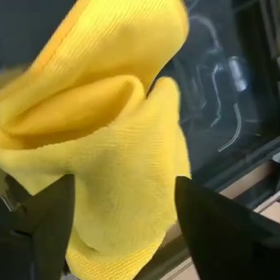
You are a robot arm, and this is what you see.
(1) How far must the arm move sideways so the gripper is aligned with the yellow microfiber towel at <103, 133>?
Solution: 1.1 centimeters to the left.
